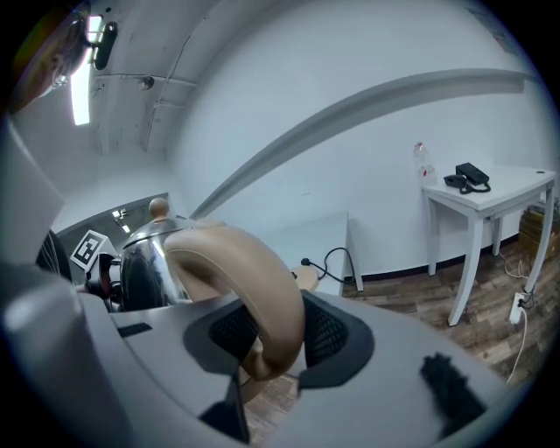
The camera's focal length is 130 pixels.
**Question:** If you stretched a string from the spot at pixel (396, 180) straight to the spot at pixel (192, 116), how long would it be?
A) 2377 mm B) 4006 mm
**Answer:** A

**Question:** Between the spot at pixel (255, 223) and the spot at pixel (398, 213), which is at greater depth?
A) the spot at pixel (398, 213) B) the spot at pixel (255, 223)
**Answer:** B

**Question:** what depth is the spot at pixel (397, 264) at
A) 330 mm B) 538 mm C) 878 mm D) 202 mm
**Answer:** C

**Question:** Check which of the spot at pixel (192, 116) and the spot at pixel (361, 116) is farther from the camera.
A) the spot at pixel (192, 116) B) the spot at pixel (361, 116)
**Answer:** A

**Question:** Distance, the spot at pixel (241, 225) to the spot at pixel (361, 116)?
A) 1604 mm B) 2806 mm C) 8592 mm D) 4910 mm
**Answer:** A

